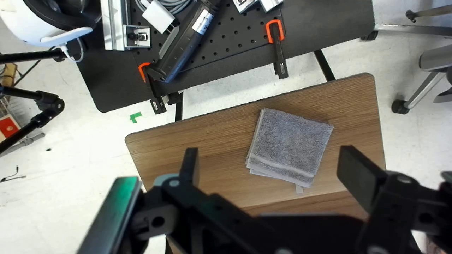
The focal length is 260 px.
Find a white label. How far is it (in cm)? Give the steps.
Position in the image: (200, 26)
Edge pixels: (197, 31), (209, 13)
Span in pixels = √((209 - 197)² + (31 - 13)²) = 22 px
Real span ≈ 3.9 cm
Depth = focal length · real span / span in pixels = 260 · 3.9 / 22 = 46.1 cm
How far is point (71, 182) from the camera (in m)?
1.737
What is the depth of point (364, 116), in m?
0.605
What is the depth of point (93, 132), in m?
1.581
